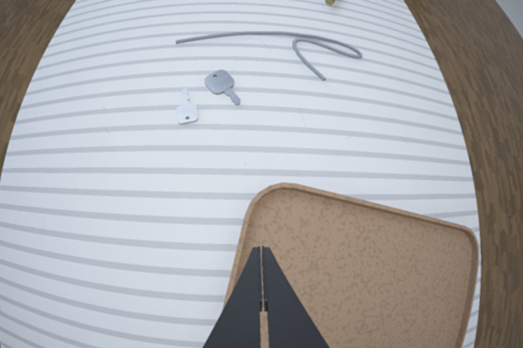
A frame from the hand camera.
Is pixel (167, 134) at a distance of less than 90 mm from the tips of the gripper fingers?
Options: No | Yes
No
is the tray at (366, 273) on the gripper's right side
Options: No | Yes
Yes
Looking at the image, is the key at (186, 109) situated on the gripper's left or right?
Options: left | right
left
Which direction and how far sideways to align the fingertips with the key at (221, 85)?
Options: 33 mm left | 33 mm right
33 mm left
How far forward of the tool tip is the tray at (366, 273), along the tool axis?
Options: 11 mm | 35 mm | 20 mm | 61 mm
61 mm
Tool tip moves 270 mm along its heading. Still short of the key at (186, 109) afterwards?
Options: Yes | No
No
